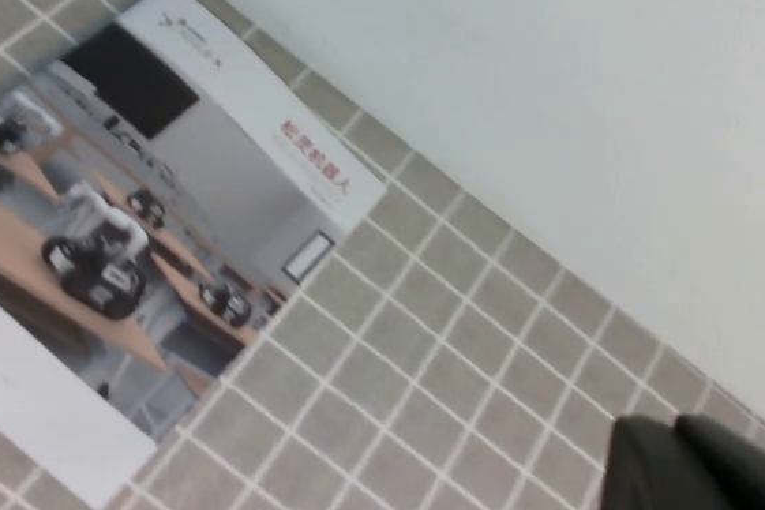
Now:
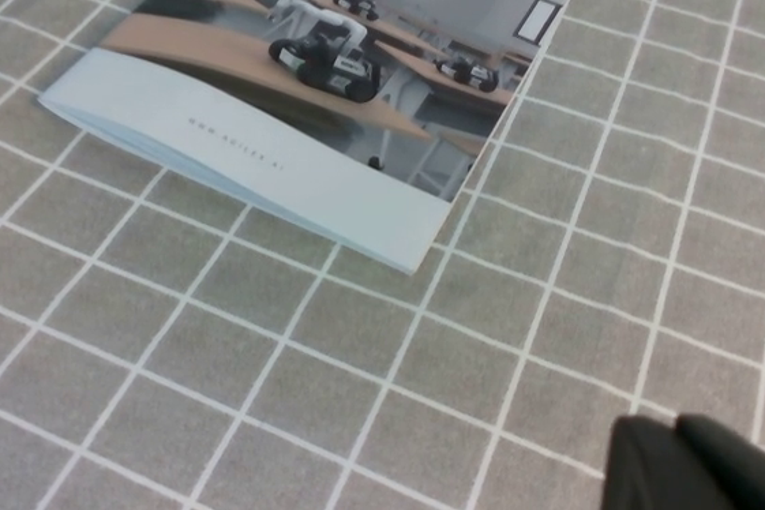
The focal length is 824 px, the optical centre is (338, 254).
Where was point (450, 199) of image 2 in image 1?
[159, 440]
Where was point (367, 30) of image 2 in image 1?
[148, 239]
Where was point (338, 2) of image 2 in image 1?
[131, 201]
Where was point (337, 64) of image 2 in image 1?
[105, 274]
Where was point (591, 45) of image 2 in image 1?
[342, 293]
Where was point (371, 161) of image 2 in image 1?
[101, 387]
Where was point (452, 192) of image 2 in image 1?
[163, 433]
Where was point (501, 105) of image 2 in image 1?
[242, 345]
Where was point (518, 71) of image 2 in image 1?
[271, 310]
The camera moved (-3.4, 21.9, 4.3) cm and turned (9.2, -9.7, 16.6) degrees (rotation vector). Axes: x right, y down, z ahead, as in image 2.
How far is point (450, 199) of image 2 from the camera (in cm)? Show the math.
Same point in image 1: (159, 440)
Lens distortion: small
With the camera's turn undone = (159, 440) rotated by (-9.2, 9.7, -16.6) degrees = (376, 605)
Disparity in y = 605 − 199 = 406 px
Pixels from centre = 605 − 254 = 351 px
Depth = (focal length × move down − pixels from centre × move ahead) / disparity = (824 × 21.9 − 351 × 4.3) / 406 = (18045.6 − 1509.3) / 406 = 16536.3 / 406 = 40.7 cm
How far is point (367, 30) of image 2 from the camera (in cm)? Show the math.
Same point in image 1: (148, 239)
Lens distortion: small
With the camera's turn undone = (148, 239) rotated by (-9.2, 9.7, -16.6) degrees = (310, 404)
Disparity in y = 404 − 30 = 374 px
Pixels from centre = 404 − 254 = 150 px
Depth = (focal length × move down − pixels from centre × move ahead) / disparity = (824 × 21.9 − 150 × 4.3) / 374 = (18045.6 − 645) / 374 = 17400.6 / 374 = 46.5 cm
